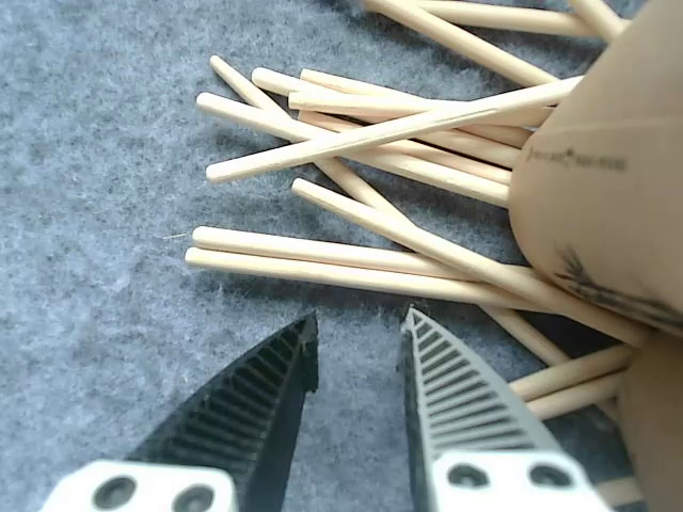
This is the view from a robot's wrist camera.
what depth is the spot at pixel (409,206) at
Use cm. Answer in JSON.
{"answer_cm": 13.6}

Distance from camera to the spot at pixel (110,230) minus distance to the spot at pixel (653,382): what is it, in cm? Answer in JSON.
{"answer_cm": 3.5}

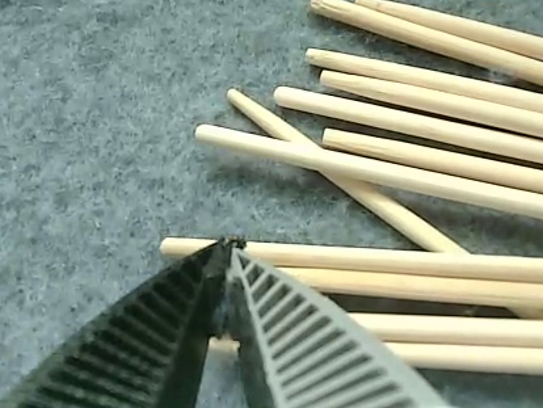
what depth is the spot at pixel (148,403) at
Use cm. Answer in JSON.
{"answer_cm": 8.5}

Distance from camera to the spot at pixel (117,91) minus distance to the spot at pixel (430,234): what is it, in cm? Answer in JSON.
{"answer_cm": 3.4}

